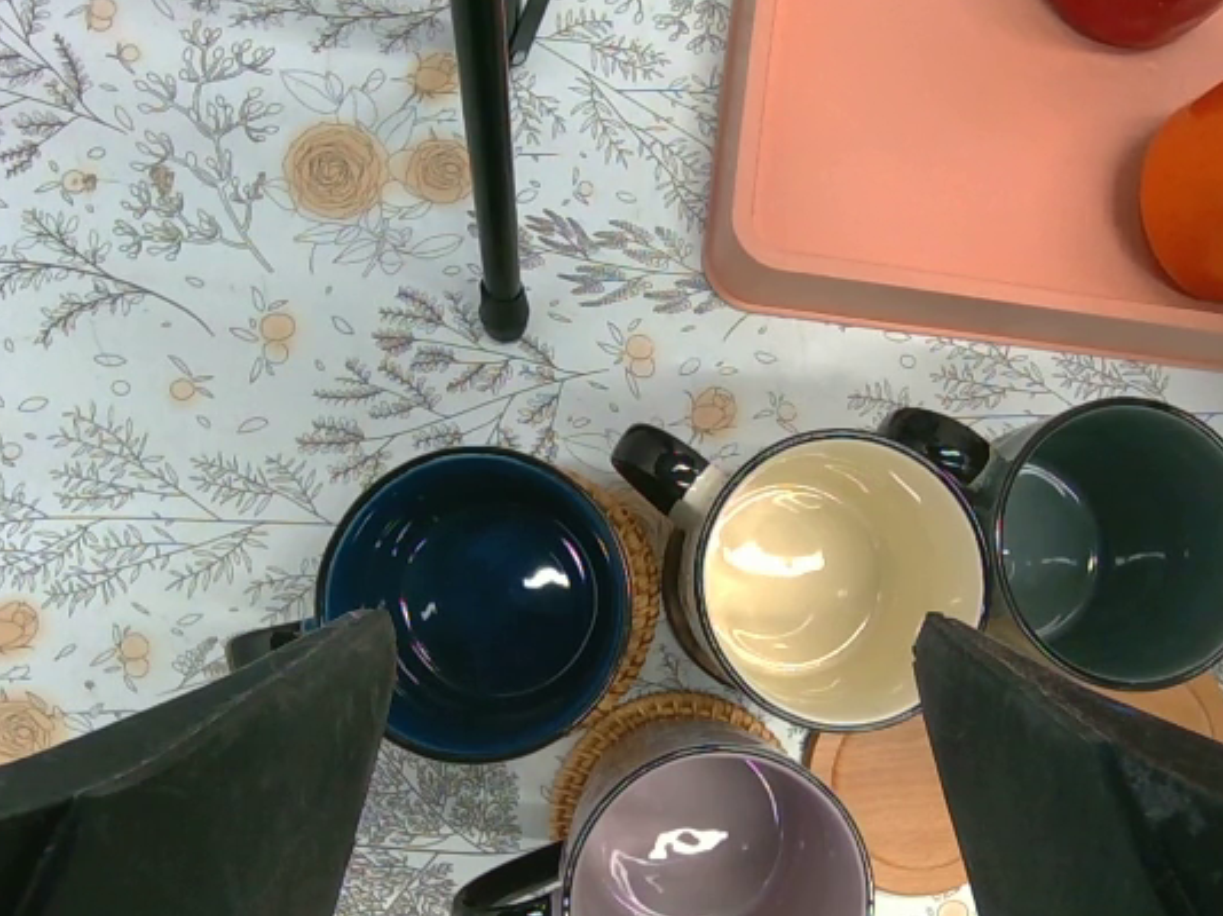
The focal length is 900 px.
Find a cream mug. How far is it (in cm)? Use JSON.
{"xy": [823, 548], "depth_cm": 34.1}
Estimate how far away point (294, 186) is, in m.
0.347
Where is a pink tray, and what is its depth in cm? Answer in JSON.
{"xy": [928, 170], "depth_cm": 35.7}
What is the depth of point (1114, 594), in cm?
33.8
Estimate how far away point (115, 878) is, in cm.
7.5
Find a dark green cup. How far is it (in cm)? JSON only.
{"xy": [1123, 518], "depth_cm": 33.3}
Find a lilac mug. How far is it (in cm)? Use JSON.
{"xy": [706, 887], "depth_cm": 33.2}
